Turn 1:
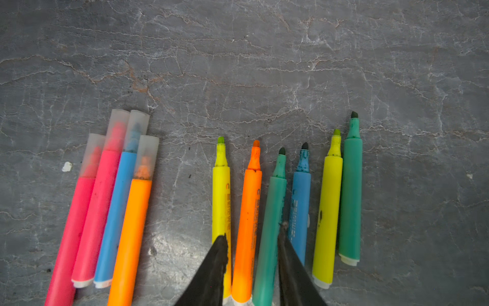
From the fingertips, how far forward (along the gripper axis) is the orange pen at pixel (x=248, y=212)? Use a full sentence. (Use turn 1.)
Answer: The gripper's remaining advance to be level with the orange pen at pixel (x=248, y=212) is 4.1cm.
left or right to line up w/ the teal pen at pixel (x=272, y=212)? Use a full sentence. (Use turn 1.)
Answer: Horizontally, the teal pen at pixel (x=272, y=212) is offset from the gripper to the right.
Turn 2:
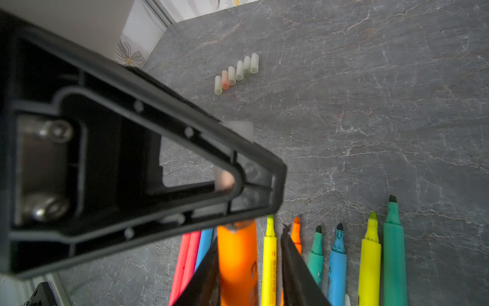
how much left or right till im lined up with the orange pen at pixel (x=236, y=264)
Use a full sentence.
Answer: The horizontal offset in the image from the tool tip to the orange pen at pixel (x=236, y=264) is 0.5cm to the left.
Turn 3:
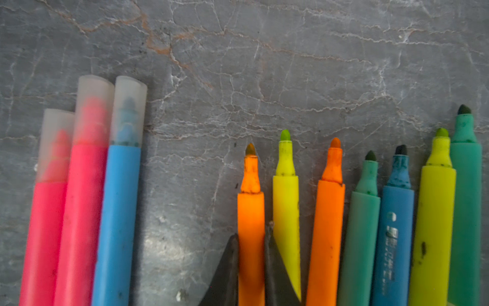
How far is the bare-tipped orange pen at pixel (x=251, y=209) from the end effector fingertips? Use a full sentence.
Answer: The separation between the fingertips and the bare-tipped orange pen at pixel (x=251, y=209) measures 2.2cm.
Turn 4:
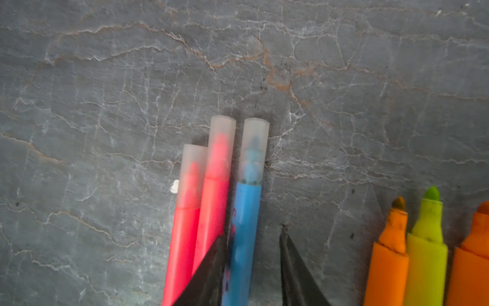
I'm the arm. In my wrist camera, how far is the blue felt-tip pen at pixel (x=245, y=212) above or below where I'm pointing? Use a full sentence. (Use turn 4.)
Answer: In end-effector coordinates, the vertical delta from the gripper's pointing axis to the blue felt-tip pen at pixel (x=245, y=212) is 1.3cm up.
